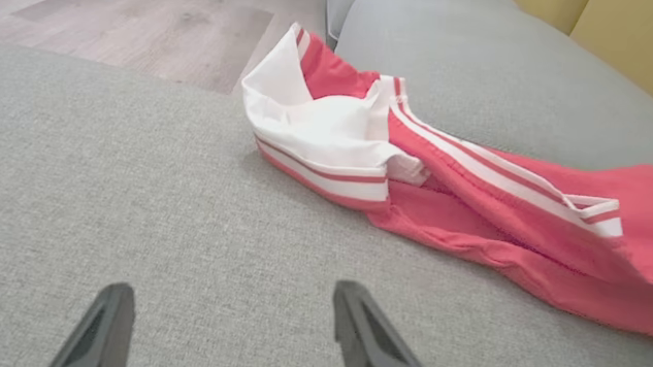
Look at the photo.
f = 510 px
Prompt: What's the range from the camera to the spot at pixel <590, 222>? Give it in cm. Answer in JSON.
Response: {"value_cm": 25.8}

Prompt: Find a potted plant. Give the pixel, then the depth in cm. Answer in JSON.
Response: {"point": null, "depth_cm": null}

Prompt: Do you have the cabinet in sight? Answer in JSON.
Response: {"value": false}

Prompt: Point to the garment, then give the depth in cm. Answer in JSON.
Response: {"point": [499, 213], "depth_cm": 27.0}

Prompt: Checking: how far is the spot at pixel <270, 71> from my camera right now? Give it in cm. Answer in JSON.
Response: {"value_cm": 31.2}

